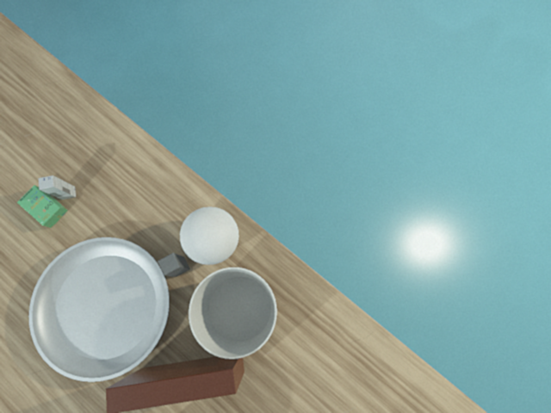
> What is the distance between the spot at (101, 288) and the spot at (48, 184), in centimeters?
14.8
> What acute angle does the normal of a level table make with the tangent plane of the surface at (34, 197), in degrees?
90
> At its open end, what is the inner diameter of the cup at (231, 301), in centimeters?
9.3
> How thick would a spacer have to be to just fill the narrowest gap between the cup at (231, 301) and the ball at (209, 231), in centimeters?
1.5
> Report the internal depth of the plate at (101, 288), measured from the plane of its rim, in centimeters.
1.8
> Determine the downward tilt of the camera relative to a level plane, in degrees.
77
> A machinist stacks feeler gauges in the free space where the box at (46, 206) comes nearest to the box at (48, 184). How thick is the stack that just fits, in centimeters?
0.6
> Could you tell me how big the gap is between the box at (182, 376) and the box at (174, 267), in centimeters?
10.6
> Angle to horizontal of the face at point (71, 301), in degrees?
0
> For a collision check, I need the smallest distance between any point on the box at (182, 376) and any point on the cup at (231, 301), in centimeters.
0.6
